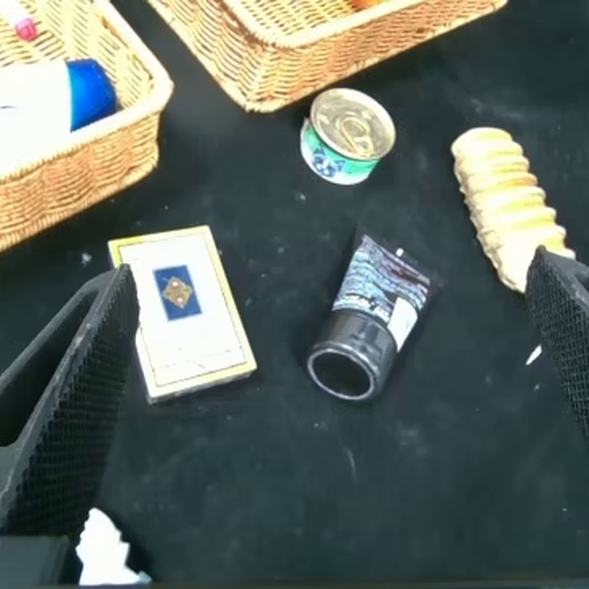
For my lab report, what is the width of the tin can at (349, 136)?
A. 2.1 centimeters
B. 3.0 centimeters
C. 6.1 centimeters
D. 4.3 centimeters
C
